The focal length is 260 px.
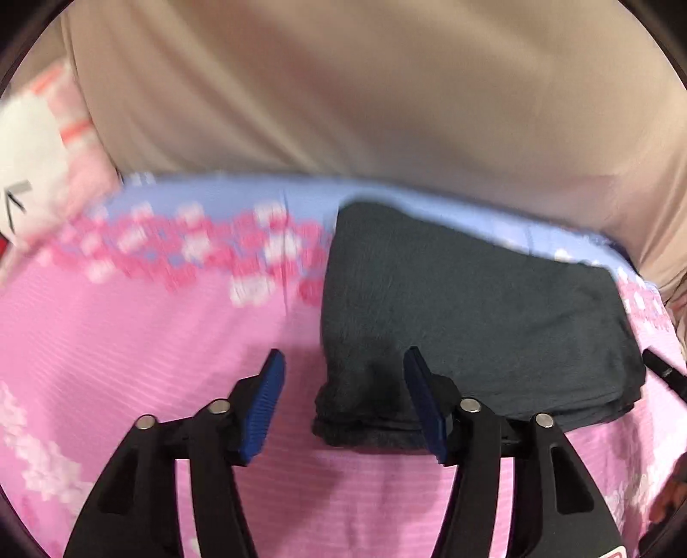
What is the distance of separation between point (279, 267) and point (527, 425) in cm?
19.5

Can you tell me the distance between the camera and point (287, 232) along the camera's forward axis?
242 mm

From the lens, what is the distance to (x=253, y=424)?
0.07 meters

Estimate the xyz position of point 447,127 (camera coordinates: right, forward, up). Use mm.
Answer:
(102, 216, 161)

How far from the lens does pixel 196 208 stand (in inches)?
10.68

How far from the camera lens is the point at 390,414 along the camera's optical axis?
0.12 meters

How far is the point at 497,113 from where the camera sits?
0.18m

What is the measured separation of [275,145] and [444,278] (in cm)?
25.2

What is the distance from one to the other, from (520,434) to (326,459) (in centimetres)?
9.4

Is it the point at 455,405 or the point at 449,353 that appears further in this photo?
the point at 449,353

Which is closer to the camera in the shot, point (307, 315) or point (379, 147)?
point (307, 315)

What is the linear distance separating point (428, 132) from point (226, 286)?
24.0 centimetres

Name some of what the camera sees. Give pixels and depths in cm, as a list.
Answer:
- dark grey pants [473,322]: 16.5 cm
- pink bed sheet [150,342]: 14.6 cm
- beige cloth wall [343,85]: 19.9 cm

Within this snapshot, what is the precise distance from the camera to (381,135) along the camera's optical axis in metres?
0.25

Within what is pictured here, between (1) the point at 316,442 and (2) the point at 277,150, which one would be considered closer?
(1) the point at 316,442

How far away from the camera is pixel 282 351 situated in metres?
0.16

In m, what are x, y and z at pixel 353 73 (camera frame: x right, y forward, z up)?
(0.007, 0.184, 0.196)

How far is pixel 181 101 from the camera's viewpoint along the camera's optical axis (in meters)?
0.22
